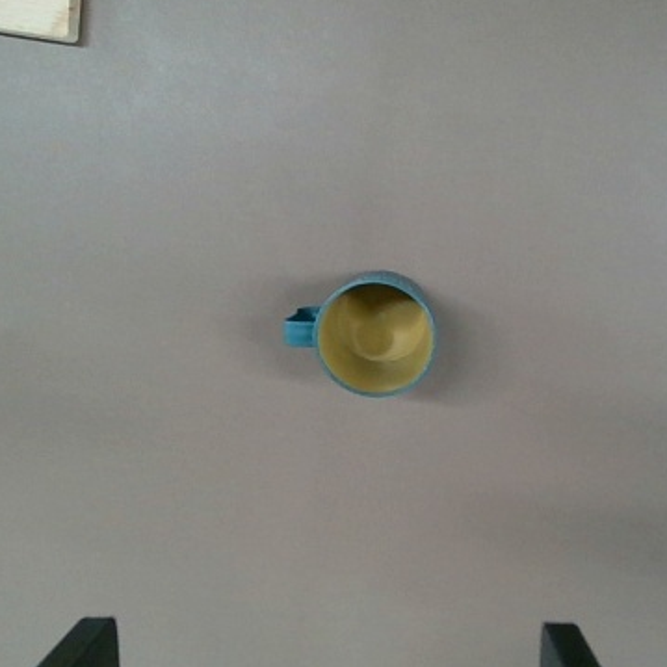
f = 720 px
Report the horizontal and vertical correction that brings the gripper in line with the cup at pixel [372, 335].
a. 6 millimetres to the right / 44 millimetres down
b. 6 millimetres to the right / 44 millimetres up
b.

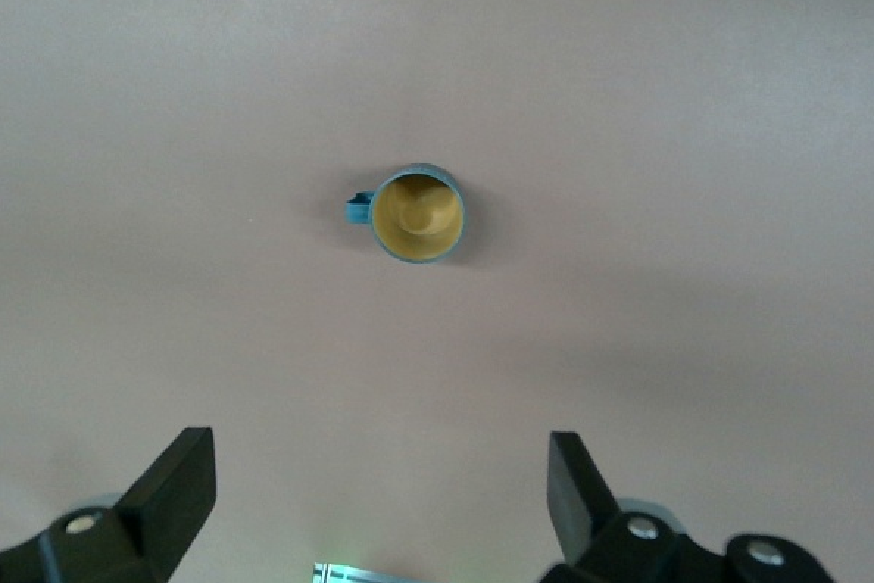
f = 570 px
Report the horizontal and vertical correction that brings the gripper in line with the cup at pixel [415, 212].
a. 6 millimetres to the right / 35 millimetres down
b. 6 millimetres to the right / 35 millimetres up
b.

